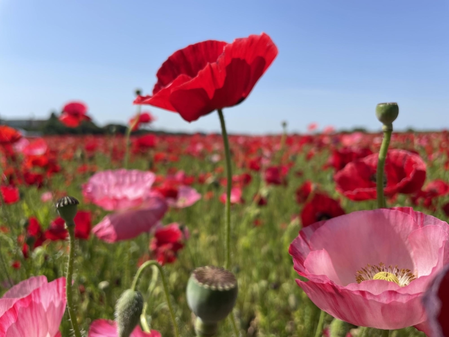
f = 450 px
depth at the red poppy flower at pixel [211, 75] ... 23.5 centimetres
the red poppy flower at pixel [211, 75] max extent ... 8.3 centimetres
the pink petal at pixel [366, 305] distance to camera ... 15.6 centimetres
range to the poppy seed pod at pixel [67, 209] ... 19.6 centimetres
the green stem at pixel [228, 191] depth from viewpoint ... 24.0 centimetres
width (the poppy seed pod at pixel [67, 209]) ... 0.9 centimetres
